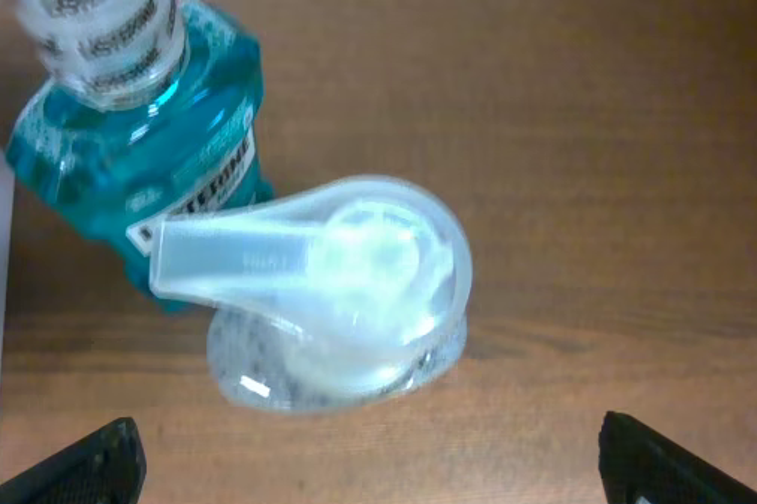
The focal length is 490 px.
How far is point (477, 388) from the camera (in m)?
0.250
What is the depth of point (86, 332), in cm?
23.3
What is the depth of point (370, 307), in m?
0.084
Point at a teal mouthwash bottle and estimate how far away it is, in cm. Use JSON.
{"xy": [130, 150], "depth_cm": 12.3}
